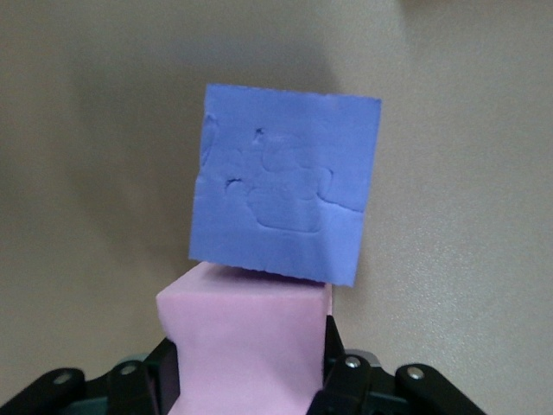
Input: what is distance of the pink block at [246, 328] to the camera
Output: 116 mm.
Input: Width across the blue block at [282, 181], please.
Output: 55 mm.
